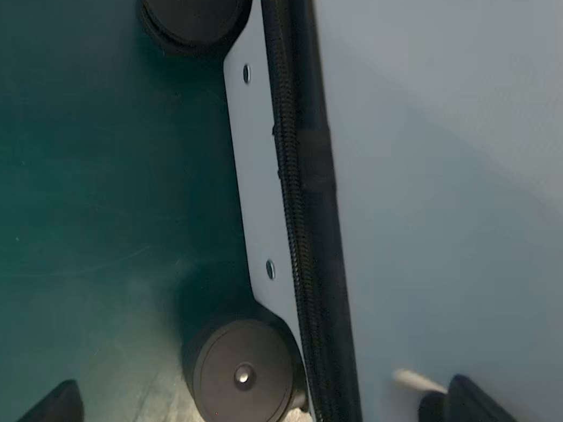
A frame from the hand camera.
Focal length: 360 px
### What forward distance along the gripper's pointing direction separates the fingertips from the wheel at (243, 374)? In inches, please. Round it. Digits only.
3

### How should I move, left or right, to get my gripper in line with the wheel at (243, 374)?
left

